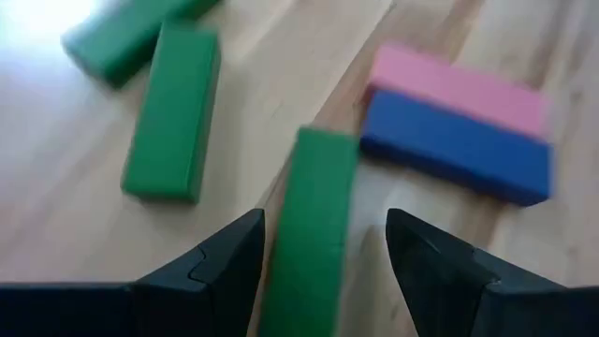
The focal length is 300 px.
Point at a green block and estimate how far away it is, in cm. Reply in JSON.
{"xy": [314, 225], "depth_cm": 10.3}
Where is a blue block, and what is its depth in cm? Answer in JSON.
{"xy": [459, 154], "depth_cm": 11.6}
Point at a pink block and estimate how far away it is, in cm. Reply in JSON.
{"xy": [459, 89], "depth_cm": 12.8}
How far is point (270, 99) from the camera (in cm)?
13.5
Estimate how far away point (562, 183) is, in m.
0.13
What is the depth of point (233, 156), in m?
0.12
